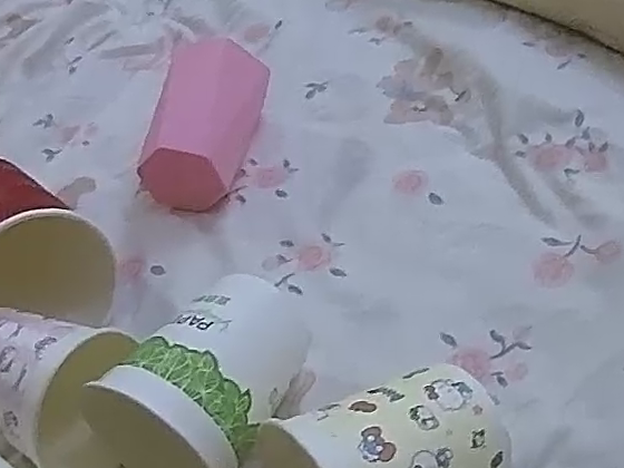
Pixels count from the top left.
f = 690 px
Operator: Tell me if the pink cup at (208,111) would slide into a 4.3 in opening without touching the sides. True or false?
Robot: true
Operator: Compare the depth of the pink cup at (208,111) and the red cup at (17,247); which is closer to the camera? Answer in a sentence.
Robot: The red cup sits closer.
